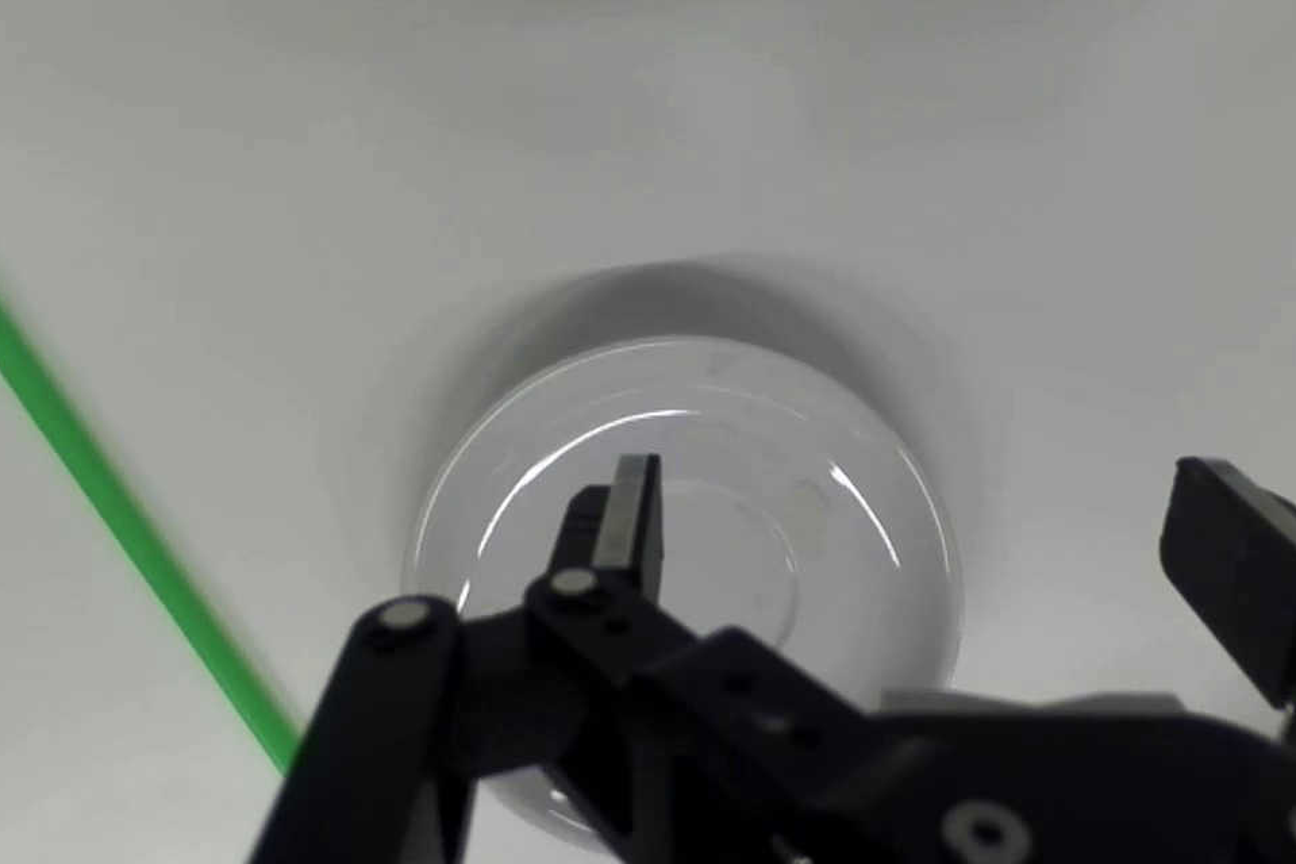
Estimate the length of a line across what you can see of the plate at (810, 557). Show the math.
Real size ≈ 13.9 cm
Edges: (458, 446), (955, 560)
Size in the image = √((955 - 458)² + (560 - 446)²) = 510 px
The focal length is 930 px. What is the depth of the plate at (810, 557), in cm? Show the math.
Depth = focal length · real size / size in the image = 930 · 13.9 / 510 = 25.3 cm
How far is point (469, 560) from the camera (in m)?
0.256
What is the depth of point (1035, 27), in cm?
23.3
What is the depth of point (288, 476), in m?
0.253
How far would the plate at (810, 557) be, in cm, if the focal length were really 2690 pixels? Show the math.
Depth = focal length · real size / size in the image = 2690 · 13.9 / 510 = 73.3 cm
